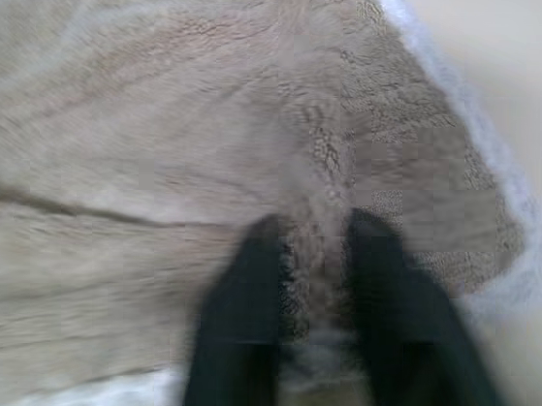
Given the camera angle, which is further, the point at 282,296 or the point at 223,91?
the point at 223,91

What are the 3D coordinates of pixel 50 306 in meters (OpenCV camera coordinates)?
(-0.052, 0.024, 0.089)

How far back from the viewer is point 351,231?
83 mm

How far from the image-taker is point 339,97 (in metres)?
0.108

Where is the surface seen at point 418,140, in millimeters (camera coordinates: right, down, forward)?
(39, -16, 101)

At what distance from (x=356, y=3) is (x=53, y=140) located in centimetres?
10.0

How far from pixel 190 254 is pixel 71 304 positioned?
3.0 cm

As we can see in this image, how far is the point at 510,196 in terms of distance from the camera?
0.091m

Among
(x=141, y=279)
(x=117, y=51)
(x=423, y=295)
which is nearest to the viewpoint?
(x=423, y=295)

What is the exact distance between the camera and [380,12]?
11.7 centimetres

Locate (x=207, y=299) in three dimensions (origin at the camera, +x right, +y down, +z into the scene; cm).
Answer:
(-1.1, 1.7, 6.7)

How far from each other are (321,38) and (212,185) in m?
0.058

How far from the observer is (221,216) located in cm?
9.6

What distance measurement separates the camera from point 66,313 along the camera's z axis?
8.9 centimetres

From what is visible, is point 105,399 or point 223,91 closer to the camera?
point 105,399

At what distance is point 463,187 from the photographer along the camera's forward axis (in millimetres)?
94

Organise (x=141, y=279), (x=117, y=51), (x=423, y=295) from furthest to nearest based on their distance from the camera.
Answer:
(x=117, y=51) > (x=141, y=279) > (x=423, y=295)

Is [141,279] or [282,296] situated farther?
[141,279]

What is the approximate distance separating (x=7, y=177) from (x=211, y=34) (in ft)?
0.241

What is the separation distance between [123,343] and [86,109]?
0.069 m

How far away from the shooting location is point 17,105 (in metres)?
0.117

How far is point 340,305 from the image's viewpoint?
0.260ft

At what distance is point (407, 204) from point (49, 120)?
0.104 meters
